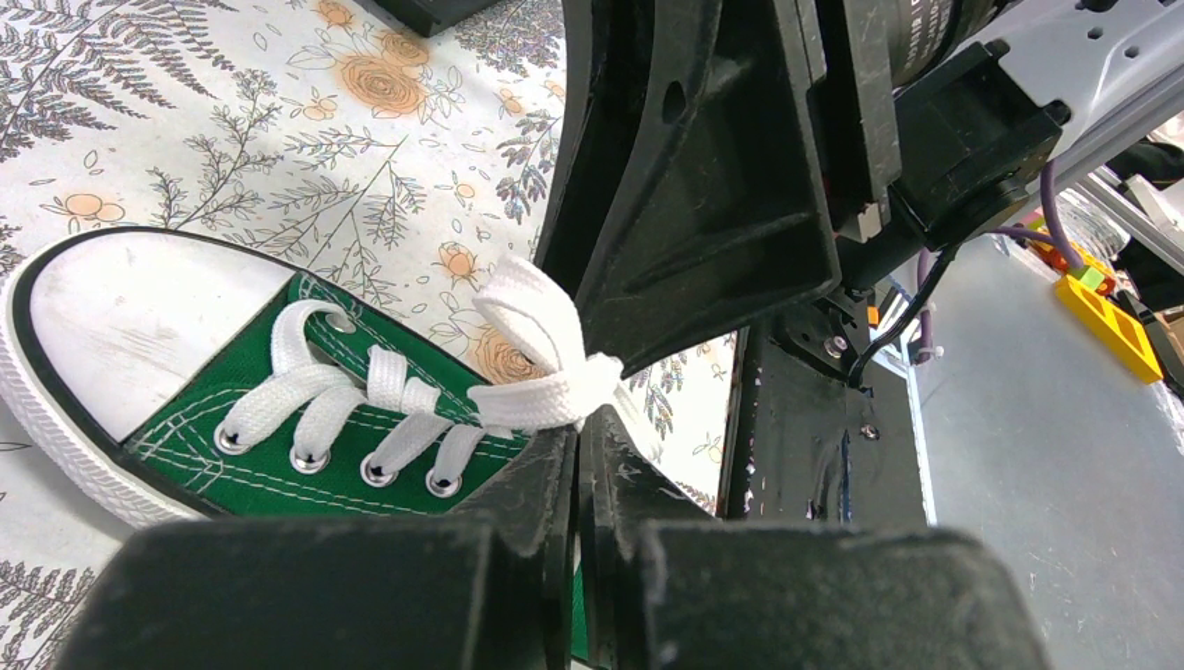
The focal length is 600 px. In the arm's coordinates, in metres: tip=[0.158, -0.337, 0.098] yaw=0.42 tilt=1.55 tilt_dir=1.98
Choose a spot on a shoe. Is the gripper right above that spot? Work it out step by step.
Shoe: pixel (219, 391)
Spot straight below the gripper: (472, 534)
Offset right in the image: about -0.084 m
Offset up in the image: about 0.007 m
Image right, in the arm's axes = (cos(yaw), sin(yaw)) = (cos(0.42), sin(0.42)) = (0.913, 0.408)
Image up, in the arm's axes = (-sin(yaw), cos(yaw)) = (-0.408, 0.913)
Move = offset right * image right + offset up * image up = -0.084 * (0.913, 0.408) + 0.007 * (-0.408, 0.913) = (-0.080, -0.028) m
Target = tip + move = (0.158, -0.337) + (-0.080, -0.028) = (0.078, -0.365) m
Length of the move = sqrt((-0.080)^2 + (-0.028)^2) = 0.085 m
Lined up (within 0.02 m)? 0.085 >= 0.02, so no
